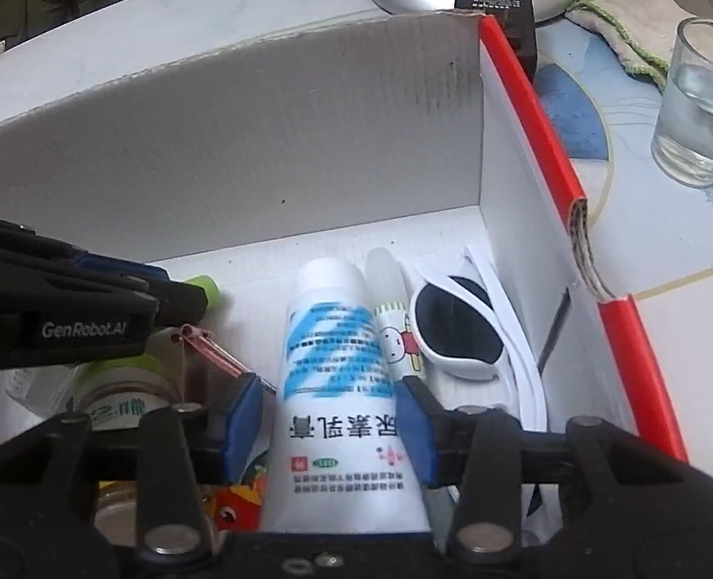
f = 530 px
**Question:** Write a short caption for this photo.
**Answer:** A gripper reaches for a tube in a box of small household items.

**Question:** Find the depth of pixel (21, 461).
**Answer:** roughly 7.3 centimeters

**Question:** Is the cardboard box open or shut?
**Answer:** Open

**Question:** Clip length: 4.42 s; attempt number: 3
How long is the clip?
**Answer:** 4.42 s

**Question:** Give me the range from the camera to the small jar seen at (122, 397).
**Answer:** roughly 17.7 centimeters

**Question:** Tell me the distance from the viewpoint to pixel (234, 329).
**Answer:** roughly 24.5 centimeters

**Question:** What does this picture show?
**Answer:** A black gripper with blue pads is around a white and blue tube in an open cardboard box that also holds white-framed sunglasses and other small items.

